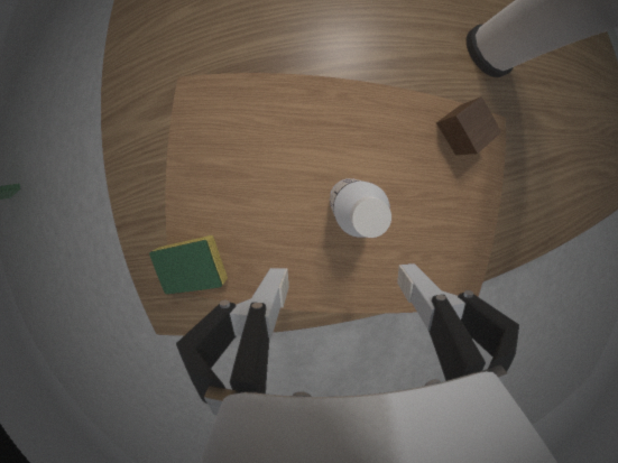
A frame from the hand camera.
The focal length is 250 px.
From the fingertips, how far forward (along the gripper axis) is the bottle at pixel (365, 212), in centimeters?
4.4
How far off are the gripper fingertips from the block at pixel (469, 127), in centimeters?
22.8
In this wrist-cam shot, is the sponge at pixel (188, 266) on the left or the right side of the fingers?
left
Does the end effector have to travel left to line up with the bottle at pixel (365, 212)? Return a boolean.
false
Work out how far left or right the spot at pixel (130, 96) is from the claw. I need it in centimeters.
left: 30.7
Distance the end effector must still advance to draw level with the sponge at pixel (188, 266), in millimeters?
126
